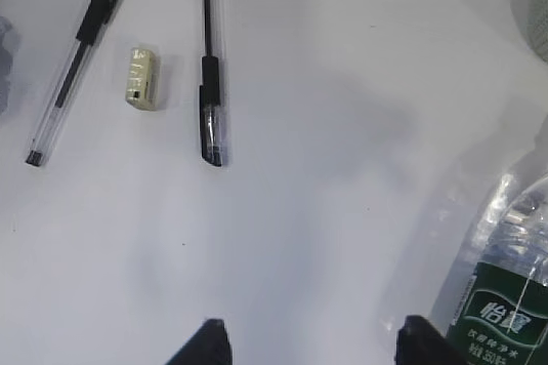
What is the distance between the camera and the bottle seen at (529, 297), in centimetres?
26.2 centimetres.

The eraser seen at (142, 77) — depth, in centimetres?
29.8 centimetres.

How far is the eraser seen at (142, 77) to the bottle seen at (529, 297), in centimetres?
24.9 centimetres.

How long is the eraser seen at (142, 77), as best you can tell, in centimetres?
3.6 centimetres.

